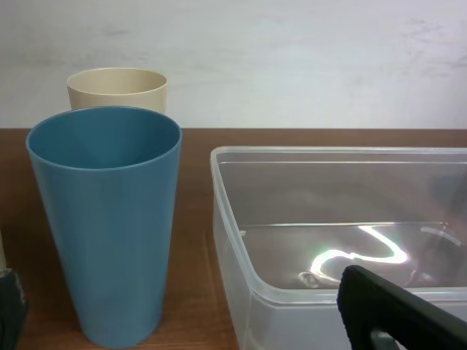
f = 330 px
how much further does the gripper need to advance to be level with the container at <388, 209>
No need to be exact.
=> about 26 centimeters
How far ahead of the fingertips, in the direction they point, is the blue cup at <104, 149>? No need to be exact.
=> about 16 centimeters
How much lateral travel brings the tool tip in line with the blue cup at <104, 149>? No need to be exact.
=> 6 centimeters to the left
Side offset from my fingertips to the container at <388, 209>? No need to be exact.
=> 24 centimeters to the right
